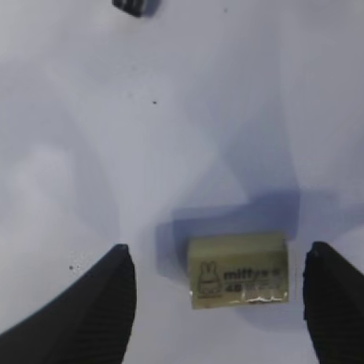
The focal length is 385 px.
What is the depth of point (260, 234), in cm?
12.8
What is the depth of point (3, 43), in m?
0.110
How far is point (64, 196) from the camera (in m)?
0.127
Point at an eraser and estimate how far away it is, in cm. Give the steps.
Position in the image: (238, 280)
Edge pixels: (189, 273), (288, 266)
Size in pixels = √((288 − 189)² + (273 − 266)²) = 99 px
True size ≈ 3.1 cm
Distance = focal length × true size / size in pixels = 385 × 3.1 / 99 = 12.1 cm
